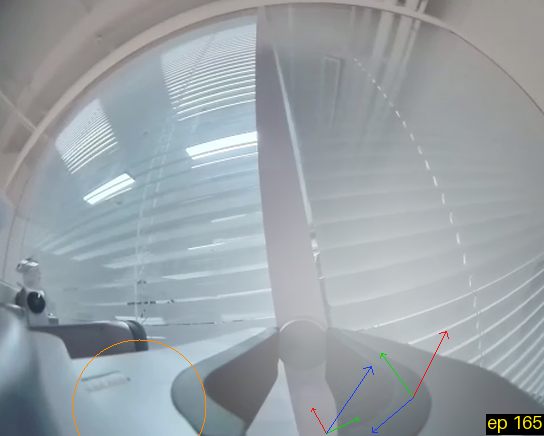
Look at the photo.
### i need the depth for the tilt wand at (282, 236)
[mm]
approximately 114 mm

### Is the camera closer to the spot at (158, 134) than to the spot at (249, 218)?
no

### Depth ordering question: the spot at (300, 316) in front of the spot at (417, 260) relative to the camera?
yes

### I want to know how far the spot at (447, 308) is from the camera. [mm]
approximately 100 mm

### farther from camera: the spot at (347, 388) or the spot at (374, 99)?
the spot at (374, 99)

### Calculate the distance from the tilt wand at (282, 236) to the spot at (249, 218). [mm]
approximately 68 mm

